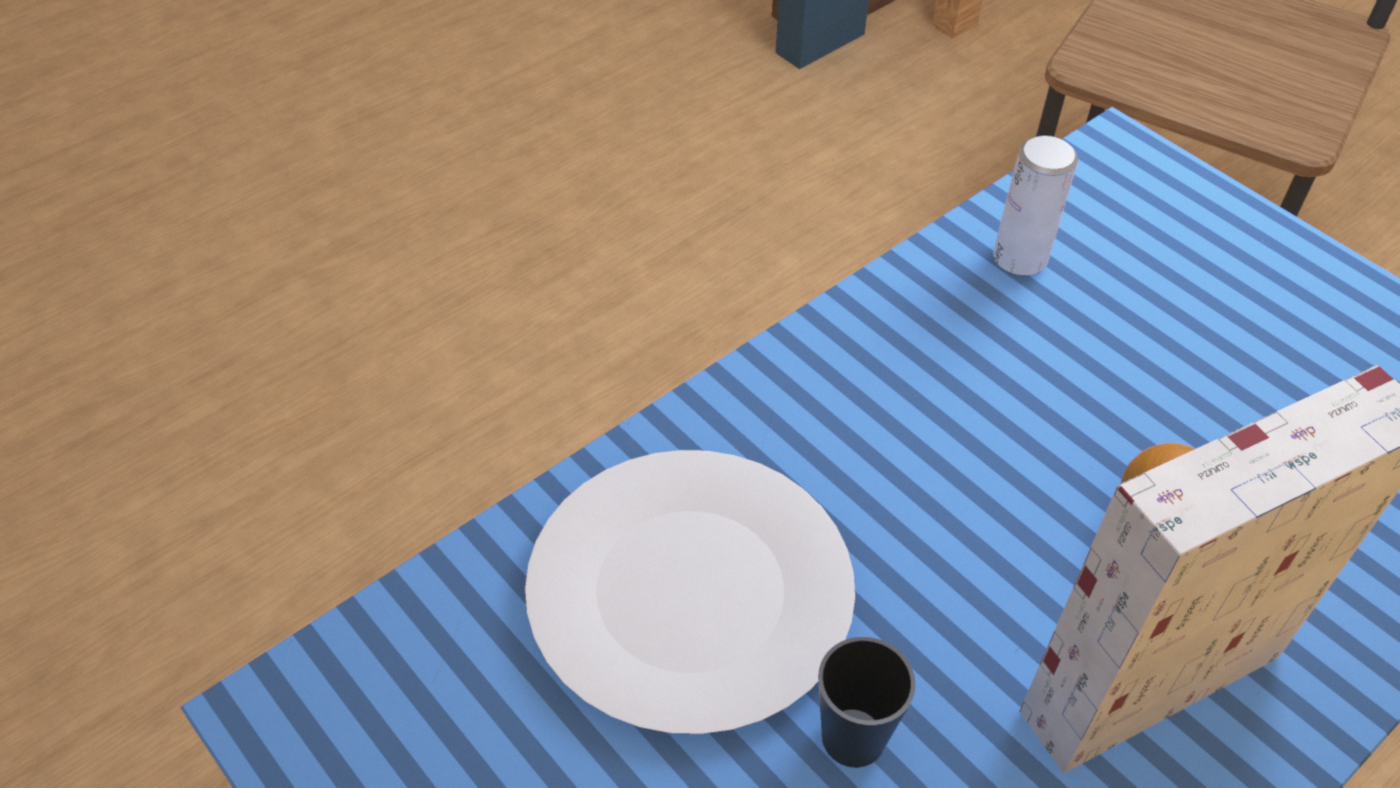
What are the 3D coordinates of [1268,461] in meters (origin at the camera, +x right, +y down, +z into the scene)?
(0.332, 0.039, 0.765)

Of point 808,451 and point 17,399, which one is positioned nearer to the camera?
point 808,451

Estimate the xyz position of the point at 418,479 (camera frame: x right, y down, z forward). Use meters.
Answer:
(-0.441, 0.134, 2.055)

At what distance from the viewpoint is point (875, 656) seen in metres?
0.919

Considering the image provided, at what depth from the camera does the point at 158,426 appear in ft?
6.943

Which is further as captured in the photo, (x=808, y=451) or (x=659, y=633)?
(x=808, y=451)

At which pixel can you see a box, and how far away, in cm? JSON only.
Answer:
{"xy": [1214, 565], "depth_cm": 76.5}

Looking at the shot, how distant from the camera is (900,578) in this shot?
1.046 meters

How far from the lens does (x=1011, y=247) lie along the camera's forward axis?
1242 mm

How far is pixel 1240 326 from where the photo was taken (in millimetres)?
1228

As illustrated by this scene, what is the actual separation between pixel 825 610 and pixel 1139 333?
43.7 centimetres

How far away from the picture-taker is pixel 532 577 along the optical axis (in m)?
1.024

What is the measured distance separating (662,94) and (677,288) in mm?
557

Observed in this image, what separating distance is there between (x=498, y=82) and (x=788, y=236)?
0.736 metres

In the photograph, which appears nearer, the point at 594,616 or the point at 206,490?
the point at 594,616

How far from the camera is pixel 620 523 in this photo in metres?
1.068

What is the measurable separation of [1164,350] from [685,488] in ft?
1.544

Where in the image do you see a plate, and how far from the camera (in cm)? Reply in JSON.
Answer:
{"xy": [689, 591], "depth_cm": 103.1}

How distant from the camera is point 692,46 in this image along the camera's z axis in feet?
9.171
